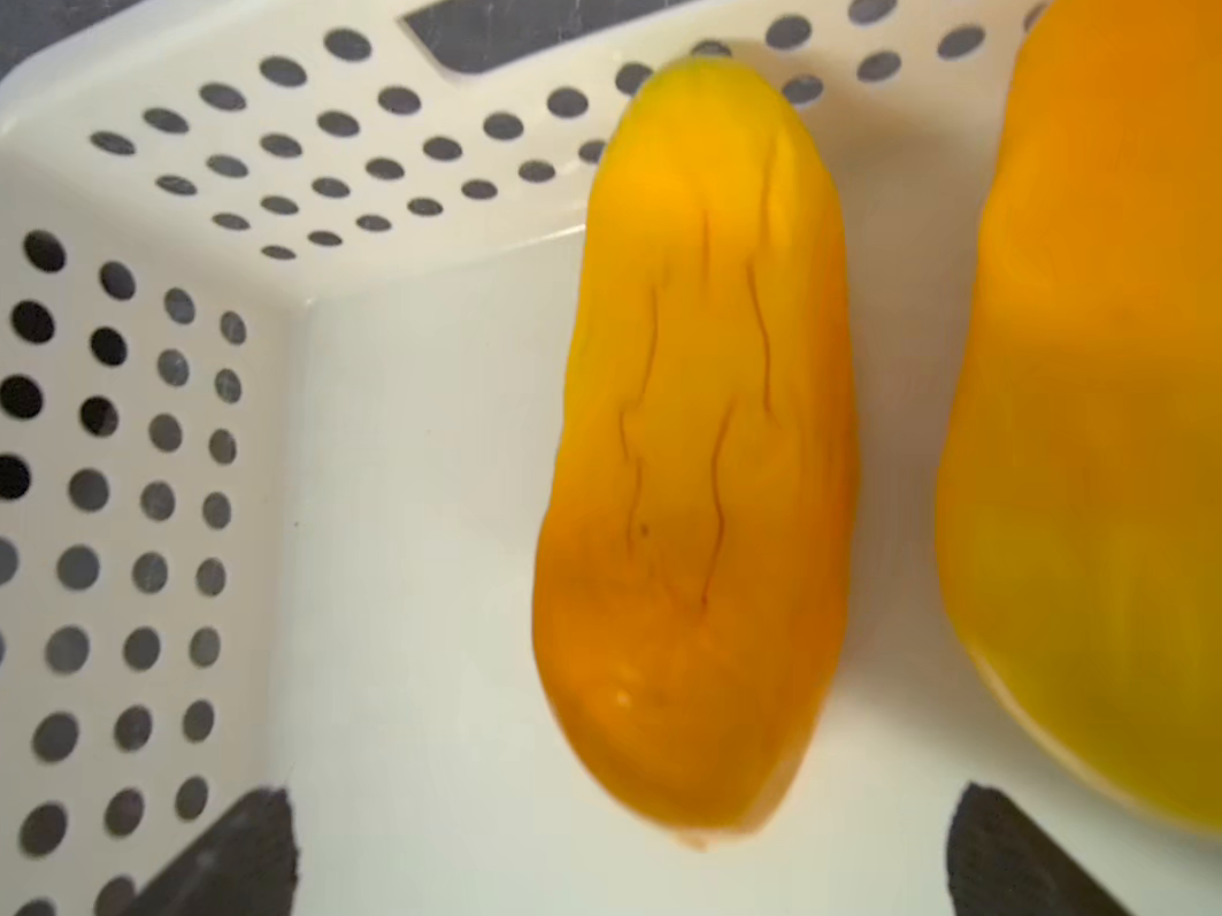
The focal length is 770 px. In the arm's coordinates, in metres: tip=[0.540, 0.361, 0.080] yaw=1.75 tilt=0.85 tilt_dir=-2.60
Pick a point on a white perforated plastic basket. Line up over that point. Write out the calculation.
White perforated plastic basket: pixel (123, 497)
Spot straight below the gripper: (722, 788)
Gap right in the image: about -0.117 m
Gap up in the image: about 0.052 m
Image right, in the arm's axes = (cos(yaw), sin(yaw)) = (cos(1.75), sin(1.75)) = (-0.178, 0.984)
Image up, in the arm's axes = (-sin(yaw), cos(yaw)) = (-0.984, -0.178)
Move = gap right * image right + gap up * image up = -0.117 * (-0.178, 0.984) + 0.052 * (-0.984, -0.178) = (-0.030, -0.124) m
Target = tip + move = (0.540, 0.361) + (-0.030, -0.124) = (0.510, 0.237) m
Distance to move = sqrt((-0.030)^2 + (-0.124)^2) = 0.128 m
Lined up before moving (within 0.02 m)? 0.128 >= 0.02, so no
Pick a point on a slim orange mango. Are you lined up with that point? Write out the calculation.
Slim orange mango: pixel (699, 449)
Spot straight below the gripper: (722, 788)
Gap right in the image: about 0.010 m, ignoring height (the point only appears left of the landing spot because of the viewpoint)
Gap up in the image: about 0.048 m
Image right, in the arm's axes = (cos(yaw), sin(yaw)) = (cos(1.75), sin(1.75)) = (-0.178, 0.984)
Image up, in the arm's axes = (-sin(yaw), cos(yaw)) = (-0.984, -0.178)
Move = gap right * image right + gap up * image up = 0.010 * (-0.178, 0.984) + 0.048 * (-0.984, -0.178) = (-0.049, 0.001) m
Target = tip + move = (0.540, 0.361) + (-0.049, 0.001) = (0.491, 0.362) m
Distance to move = sqrt((-0.049)^2 + 0.001^2) = 0.049 m
Lined up (within 0.02 m)? 0.049 >= 0.02, so no
